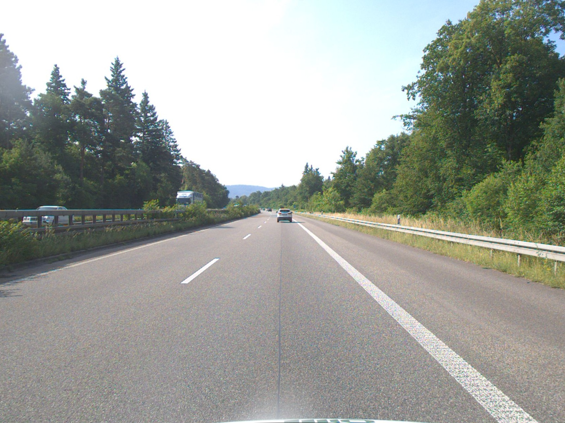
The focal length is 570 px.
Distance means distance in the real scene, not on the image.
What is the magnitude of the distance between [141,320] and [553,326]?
5.46 metres

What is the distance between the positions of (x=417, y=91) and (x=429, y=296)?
5635 cm

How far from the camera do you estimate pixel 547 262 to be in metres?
11.9

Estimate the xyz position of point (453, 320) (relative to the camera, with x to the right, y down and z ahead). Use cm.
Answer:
(239, 145, 790)

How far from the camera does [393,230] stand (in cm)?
3193

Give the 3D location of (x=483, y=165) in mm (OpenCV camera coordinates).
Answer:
(21618, -4699, 60663)

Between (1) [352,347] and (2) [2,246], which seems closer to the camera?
(1) [352,347]

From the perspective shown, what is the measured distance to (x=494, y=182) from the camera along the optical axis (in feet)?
154

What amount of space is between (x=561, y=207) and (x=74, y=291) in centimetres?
2896

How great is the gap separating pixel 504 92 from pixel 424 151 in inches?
441

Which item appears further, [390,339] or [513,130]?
[513,130]

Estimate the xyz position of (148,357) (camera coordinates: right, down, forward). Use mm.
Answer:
(-1375, 1436, 5909)

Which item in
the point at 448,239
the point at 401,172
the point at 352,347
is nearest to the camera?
the point at 352,347

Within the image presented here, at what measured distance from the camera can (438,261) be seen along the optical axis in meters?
16.7

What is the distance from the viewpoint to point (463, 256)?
59.2 feet

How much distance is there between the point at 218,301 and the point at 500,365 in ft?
16.2

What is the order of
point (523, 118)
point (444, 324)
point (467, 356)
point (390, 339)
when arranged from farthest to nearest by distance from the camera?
point (523, 118), point (444, 324), point (390, 339), point (467, 356)

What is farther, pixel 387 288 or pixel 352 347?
pixel 387 288

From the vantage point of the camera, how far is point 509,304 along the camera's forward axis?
9.15m

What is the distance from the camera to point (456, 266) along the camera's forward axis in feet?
50.2

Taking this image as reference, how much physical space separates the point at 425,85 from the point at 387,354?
58.6 m

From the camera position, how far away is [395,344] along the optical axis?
6.40 metres

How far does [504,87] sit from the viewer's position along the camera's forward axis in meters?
57.3
